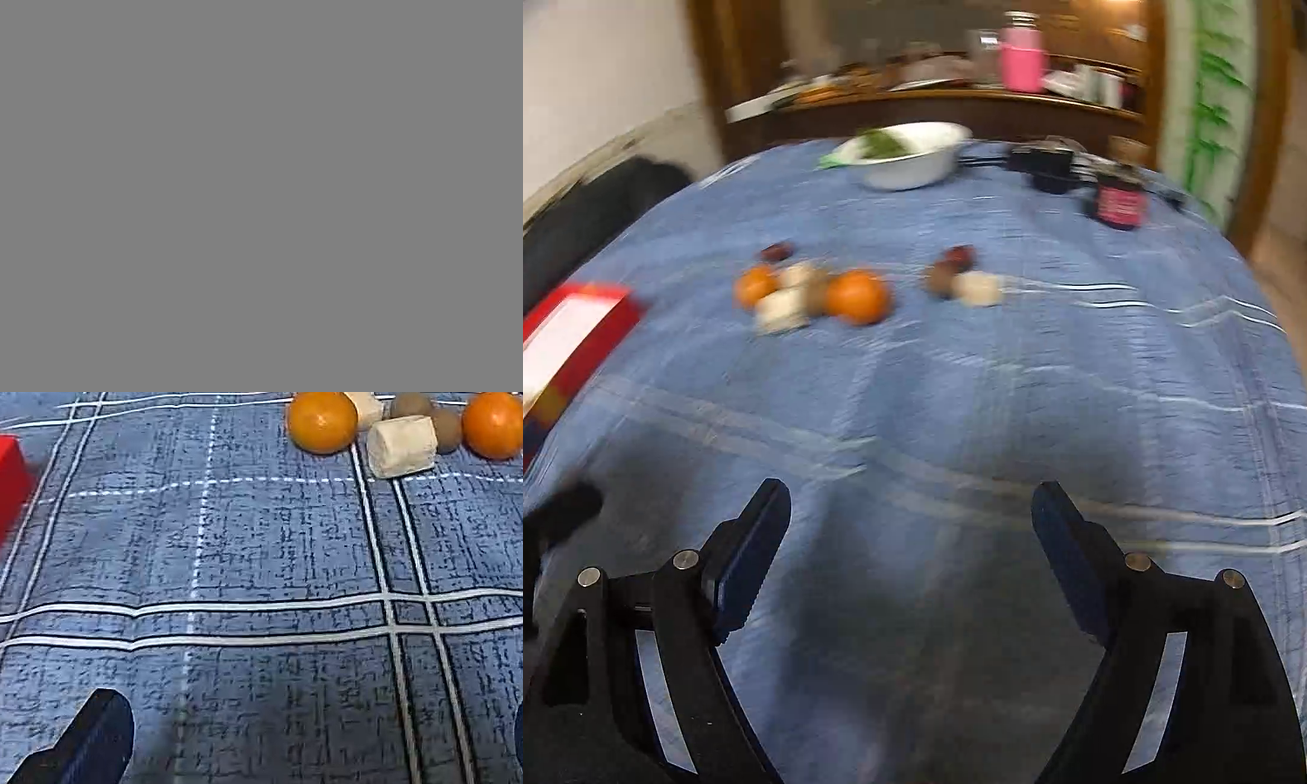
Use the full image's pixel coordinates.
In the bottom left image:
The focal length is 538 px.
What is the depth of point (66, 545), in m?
0.209
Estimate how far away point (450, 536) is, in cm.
21.4
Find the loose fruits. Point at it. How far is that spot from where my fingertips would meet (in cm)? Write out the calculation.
Where the fingertips would meet: at (313, 693), depth ≈ 13.1 cm
Loose fruits: at (405, 423), depth ≈ 22.9 cm
Ahead = object depth − fingertip depth = 22.9 − 13.1 = 9.8 cm
Right of the fingertips ≈ 4.0 cm
Down from the fingertips ≈ -9.2 cm
Total distance = √(ahead² + right² + down²) = √(9.8² + 4.0² + (-9.2)²) = 14.0 cm
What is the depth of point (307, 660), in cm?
17.2
